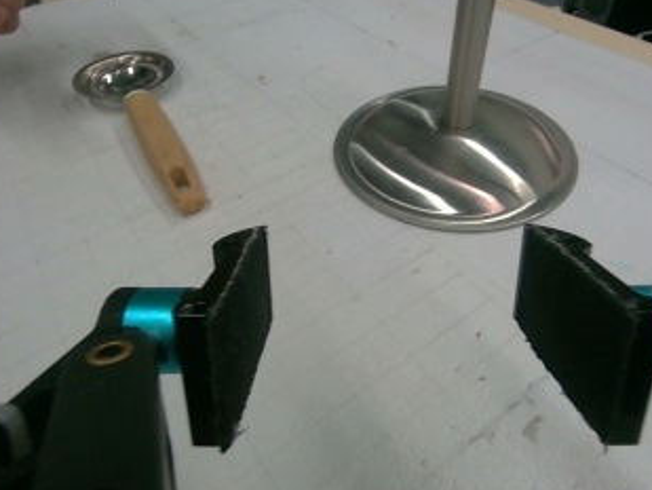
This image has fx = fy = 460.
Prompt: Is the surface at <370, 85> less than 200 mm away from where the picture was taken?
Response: no

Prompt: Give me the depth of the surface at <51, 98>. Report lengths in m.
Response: approximately 0.362 m

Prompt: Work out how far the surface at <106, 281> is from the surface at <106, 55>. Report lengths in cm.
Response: approximately 24.5 cm

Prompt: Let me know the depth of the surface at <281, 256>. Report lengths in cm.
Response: approximately 23.3 cm

